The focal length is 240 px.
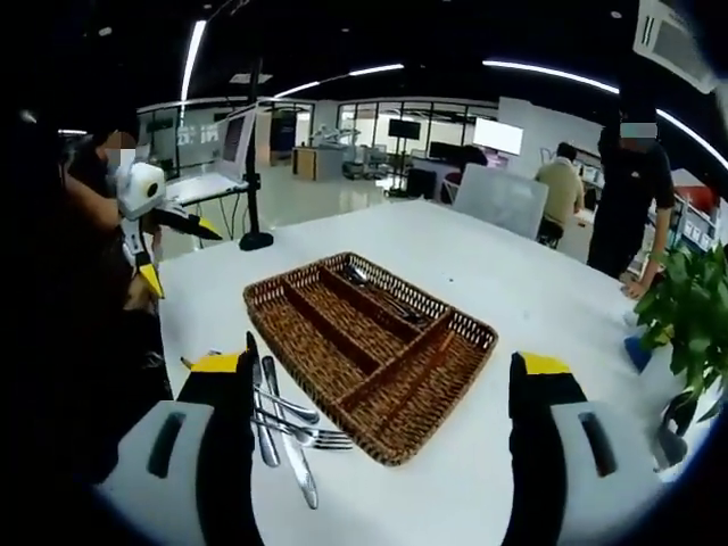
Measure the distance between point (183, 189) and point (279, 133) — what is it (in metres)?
6.00

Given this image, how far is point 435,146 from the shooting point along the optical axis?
14.750ft

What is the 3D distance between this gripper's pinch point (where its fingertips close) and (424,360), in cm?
23.6

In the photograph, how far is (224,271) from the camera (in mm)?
483

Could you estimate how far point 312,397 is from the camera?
0.25 m

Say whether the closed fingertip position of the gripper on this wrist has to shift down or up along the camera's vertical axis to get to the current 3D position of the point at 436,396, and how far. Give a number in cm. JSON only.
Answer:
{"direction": "down", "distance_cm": 13.6}

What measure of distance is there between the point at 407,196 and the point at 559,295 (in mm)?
4203

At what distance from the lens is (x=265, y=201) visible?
3.63 meters

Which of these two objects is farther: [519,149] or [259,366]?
[519,149]

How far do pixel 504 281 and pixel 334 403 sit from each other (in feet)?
1.79

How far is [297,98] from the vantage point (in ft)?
17.94

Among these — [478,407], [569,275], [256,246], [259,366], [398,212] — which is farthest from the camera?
[398,212]

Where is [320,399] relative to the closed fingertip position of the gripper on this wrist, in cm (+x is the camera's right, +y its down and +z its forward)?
(-7.7, 11.6, 11.0)

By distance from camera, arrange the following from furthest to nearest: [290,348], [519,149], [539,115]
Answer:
[539,115] → [519,149] → [290,348]

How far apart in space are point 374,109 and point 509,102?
3.41m

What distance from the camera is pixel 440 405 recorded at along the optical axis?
10.27 inches

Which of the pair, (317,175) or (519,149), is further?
(317,175)

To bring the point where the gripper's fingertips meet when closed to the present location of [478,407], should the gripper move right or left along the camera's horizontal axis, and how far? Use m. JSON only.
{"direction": "right", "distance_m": 0.129}

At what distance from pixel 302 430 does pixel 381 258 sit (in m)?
0.46

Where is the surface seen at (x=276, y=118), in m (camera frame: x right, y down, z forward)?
(-2.610, -3.512, 5.198)

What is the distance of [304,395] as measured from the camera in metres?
0.26

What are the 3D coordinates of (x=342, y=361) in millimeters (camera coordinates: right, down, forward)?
(-49, 154, 317)

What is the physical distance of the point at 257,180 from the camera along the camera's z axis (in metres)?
0.78

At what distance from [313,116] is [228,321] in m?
6.59

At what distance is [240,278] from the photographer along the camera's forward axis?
47.0 centimetres

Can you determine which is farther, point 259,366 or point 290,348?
point 290,348

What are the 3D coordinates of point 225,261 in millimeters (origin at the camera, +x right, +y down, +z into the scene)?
(-381, 20, 522)
